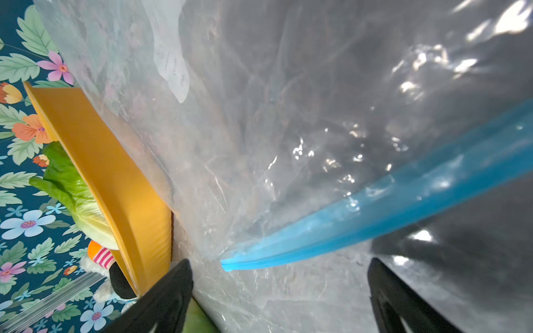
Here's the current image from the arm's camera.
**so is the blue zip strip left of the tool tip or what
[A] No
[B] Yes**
A

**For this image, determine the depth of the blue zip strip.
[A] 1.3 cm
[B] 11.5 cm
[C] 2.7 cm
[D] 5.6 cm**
B

